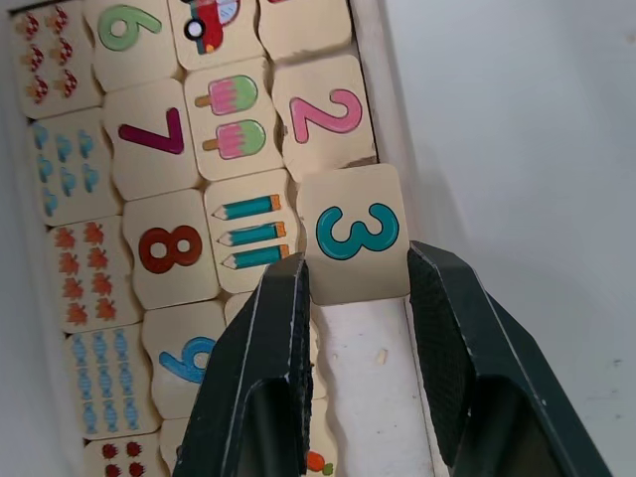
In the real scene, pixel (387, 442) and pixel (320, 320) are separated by forty-five millimetres, point to point.
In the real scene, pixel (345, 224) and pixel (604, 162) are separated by eighty-three millimetres, point to point.
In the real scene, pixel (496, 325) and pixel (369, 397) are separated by seventy millimetres, point to point.
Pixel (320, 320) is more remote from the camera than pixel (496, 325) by fifty-eight millimetres.
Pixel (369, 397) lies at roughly one hundred twenty-five millimetres from the camera.
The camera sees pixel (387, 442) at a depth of one hundred twenty-five millimetres.
